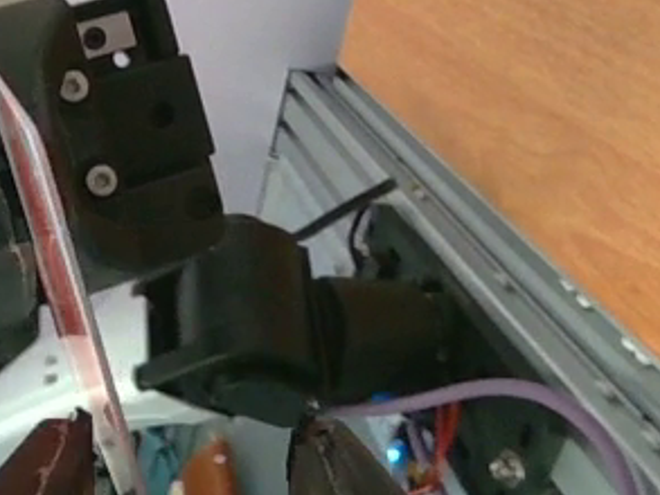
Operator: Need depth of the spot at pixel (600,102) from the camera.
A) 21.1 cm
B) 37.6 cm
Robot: B
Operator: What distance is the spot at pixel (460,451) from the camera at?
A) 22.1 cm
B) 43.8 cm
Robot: B
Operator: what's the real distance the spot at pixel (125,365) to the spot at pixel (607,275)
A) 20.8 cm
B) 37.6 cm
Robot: A
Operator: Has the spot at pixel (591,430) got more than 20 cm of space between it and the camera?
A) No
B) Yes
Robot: B
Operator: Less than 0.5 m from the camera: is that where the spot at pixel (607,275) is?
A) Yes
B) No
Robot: A
